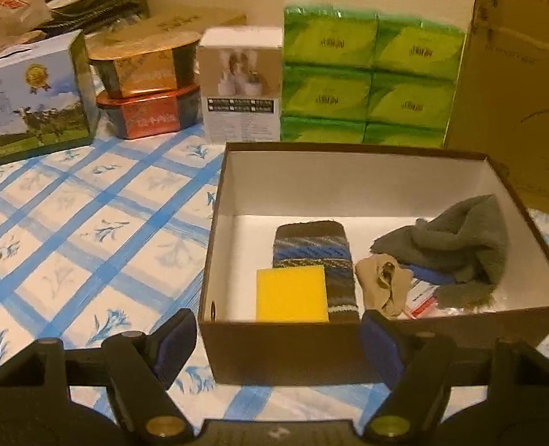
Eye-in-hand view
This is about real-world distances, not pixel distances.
(1) Please determine how far apart the spot at pixel x=227, y=304 and the spot at pixel x=331, y=227 are.
Solution: Approx. 6.2 inches.
(2) Check which of the spot at pixel x=331, y=227 and the spot at pixel x=483, y=223 is farther from the camera.
Solution: The spot at pixel x=331, y=227.
(3) Tell me if the spot at pixel x=466, y=255 is nearer to the camera than 11 inches.
Solution: Nope.
